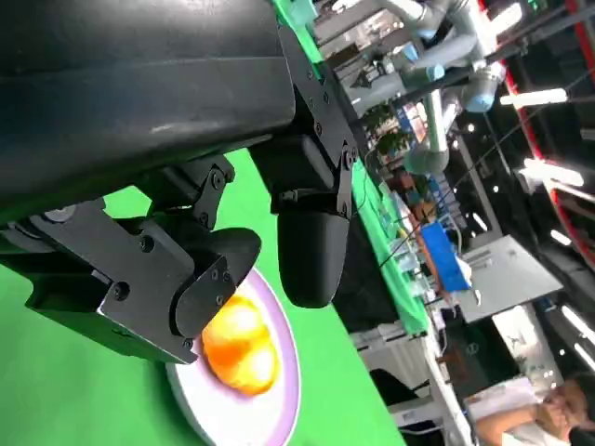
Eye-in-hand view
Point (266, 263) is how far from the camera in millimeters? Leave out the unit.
525
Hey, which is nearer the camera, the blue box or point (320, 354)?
point (320, 354)
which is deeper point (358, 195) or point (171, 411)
point (358, 195)
